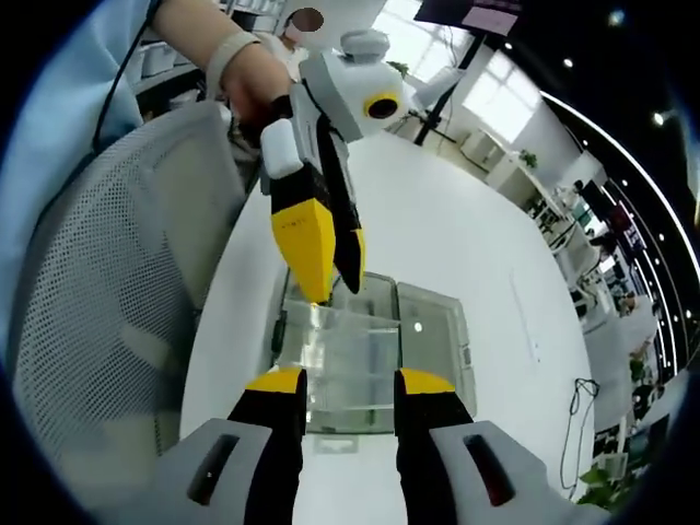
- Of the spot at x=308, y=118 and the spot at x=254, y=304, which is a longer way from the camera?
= spot at x=254, y=304
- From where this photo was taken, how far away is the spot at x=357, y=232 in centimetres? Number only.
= 19.9
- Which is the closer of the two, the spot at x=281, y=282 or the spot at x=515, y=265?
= spot at x=281, y=282
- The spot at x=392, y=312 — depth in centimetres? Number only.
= 24.0
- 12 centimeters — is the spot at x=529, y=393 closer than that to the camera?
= No.
